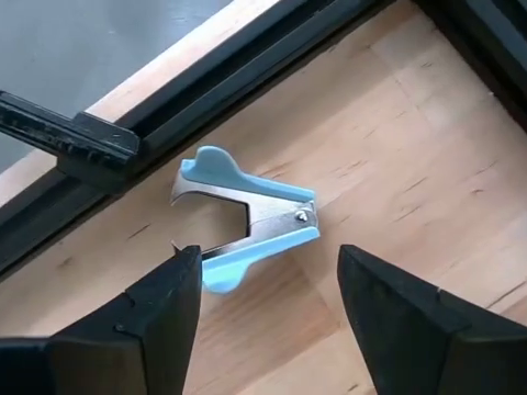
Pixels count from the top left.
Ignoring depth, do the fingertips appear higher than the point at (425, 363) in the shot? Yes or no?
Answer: yes
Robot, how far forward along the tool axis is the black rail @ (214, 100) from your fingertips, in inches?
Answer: 1.7 in
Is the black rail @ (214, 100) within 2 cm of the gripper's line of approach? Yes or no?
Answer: no
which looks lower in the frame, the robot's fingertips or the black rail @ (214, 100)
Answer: the robot's fingertips
